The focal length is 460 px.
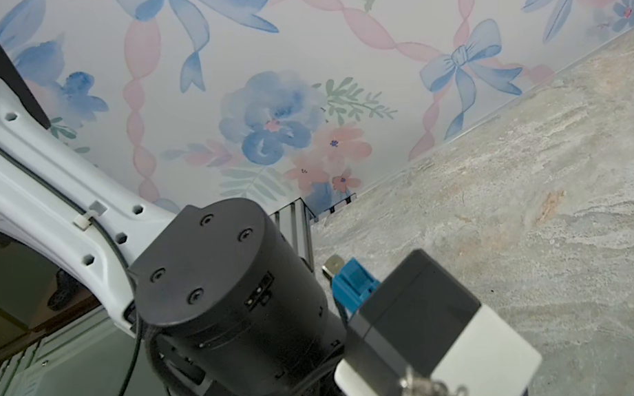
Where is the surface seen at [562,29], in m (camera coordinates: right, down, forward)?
(0.398, -0.255, 0.666)

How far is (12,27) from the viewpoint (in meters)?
0.626

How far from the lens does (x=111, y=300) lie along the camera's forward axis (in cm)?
28.9

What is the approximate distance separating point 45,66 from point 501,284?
1.985 feet

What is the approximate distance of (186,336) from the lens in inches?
7.72

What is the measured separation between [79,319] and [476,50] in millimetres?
798

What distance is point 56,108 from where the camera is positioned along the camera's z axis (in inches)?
27.31

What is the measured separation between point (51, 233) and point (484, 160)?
19.35 inches

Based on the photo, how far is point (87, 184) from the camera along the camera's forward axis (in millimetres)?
309

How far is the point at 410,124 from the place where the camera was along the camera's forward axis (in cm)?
74.2

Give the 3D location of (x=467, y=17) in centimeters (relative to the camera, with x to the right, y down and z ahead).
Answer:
(22.5, -25.5, 64.7)

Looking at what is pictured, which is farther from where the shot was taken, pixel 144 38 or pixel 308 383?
pixel 144 38

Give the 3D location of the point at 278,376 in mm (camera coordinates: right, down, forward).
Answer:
(-13, 69, 215)

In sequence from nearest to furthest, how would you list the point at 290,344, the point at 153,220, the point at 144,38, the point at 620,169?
the point at 290,344, the point at 153,220, the point at 620,169, the point at 144,38

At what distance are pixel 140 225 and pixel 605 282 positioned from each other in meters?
0.397

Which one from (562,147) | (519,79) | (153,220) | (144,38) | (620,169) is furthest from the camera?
(519,79)

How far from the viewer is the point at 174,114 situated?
0.710 m

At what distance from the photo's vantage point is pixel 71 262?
298mm

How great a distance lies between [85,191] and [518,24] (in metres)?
0.616

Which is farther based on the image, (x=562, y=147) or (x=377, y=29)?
(x=377, y=29)

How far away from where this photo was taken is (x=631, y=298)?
0.388 m

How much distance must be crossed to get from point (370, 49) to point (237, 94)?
0.649ft

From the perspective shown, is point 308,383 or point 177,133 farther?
point 177,133
